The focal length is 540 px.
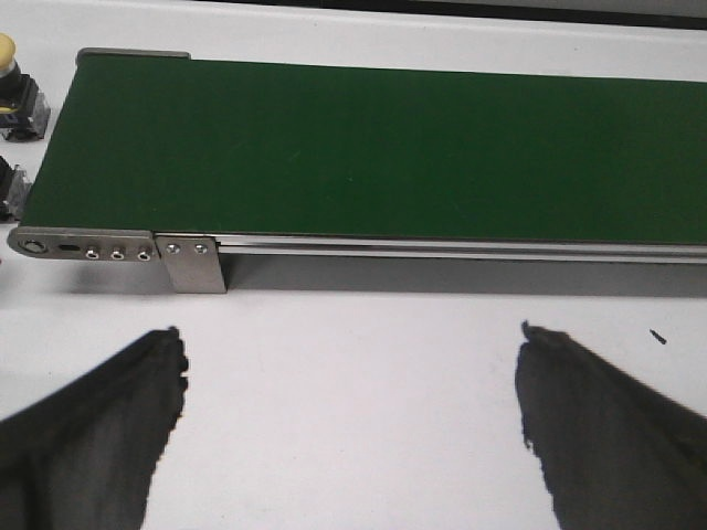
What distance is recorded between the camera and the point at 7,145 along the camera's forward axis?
422 millimetres

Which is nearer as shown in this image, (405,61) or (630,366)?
(630,366)

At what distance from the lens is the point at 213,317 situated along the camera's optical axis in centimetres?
35.9

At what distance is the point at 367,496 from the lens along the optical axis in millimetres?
309

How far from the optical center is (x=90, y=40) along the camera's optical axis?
0.490m

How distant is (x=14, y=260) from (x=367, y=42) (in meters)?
0.350

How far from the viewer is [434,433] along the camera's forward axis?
1.083 feet

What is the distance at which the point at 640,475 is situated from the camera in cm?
7.5

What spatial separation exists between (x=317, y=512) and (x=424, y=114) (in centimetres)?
26.1

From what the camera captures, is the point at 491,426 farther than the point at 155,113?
No

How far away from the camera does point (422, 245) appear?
328 millimetres

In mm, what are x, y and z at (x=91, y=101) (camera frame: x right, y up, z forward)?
(-174, 92, 362)

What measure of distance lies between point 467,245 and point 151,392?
0.258 m

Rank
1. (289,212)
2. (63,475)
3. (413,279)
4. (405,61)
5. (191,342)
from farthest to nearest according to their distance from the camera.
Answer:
(405,61), (413,279), (191,342), (289,212), (63,475)

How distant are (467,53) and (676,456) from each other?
1.652 feet

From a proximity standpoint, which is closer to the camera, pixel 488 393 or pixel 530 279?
pixel 488 393

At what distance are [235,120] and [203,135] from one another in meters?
0.024

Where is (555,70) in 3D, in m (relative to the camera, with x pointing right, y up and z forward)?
(0.191, 0.162, 0.519)

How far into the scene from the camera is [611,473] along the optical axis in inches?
3.19

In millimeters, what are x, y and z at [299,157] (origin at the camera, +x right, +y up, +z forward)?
(-35, 54, 350)

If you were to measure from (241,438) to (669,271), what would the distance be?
32.8cm

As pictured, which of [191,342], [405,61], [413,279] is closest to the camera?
[191,342]

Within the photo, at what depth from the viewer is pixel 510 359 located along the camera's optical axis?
1.183 feet
